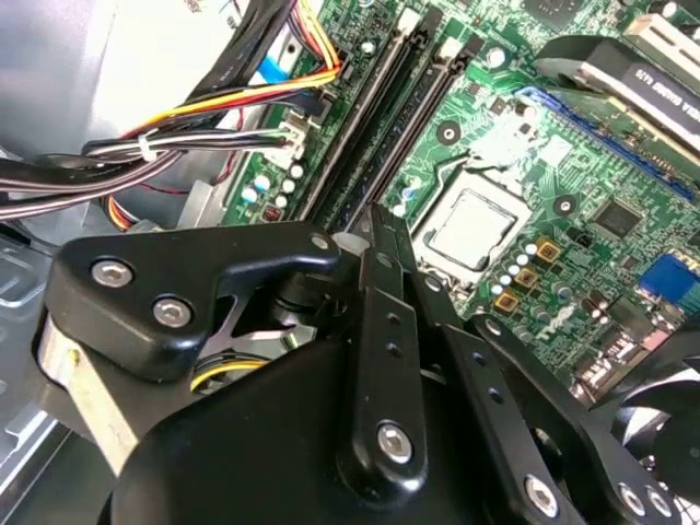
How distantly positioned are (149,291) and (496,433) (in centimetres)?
6.5

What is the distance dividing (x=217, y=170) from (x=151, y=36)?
0.071 metres

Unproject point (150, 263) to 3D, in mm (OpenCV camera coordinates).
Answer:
(-37, 1, 81)

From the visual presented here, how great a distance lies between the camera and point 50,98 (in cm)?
22.6

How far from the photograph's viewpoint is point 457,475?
0.073 meters

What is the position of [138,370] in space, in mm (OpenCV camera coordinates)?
(-34, 18, 70)

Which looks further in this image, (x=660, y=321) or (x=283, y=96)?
(x=660, y=321)

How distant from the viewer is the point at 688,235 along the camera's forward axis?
235 mm

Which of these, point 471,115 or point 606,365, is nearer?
point 471,115

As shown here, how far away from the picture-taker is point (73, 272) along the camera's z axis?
7.1 centimetres

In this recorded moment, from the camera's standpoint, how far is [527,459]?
7.3cm

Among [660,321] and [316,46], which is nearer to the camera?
[316,46]

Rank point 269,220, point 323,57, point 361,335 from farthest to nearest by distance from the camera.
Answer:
point 269,220
point 323,57
point 361,335

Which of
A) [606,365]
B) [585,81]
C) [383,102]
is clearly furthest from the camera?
[606,365]

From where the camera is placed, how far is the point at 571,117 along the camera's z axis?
201mm

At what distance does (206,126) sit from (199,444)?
13.7 cm

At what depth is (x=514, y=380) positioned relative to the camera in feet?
0.362

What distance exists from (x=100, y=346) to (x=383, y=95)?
165mm

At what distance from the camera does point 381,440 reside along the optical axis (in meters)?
0.064

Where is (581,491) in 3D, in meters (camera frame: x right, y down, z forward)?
(0.047, 0.047, 0.087)

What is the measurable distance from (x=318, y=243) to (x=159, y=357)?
0.059 metres

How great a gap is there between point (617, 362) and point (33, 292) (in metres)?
0.337

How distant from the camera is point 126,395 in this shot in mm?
68
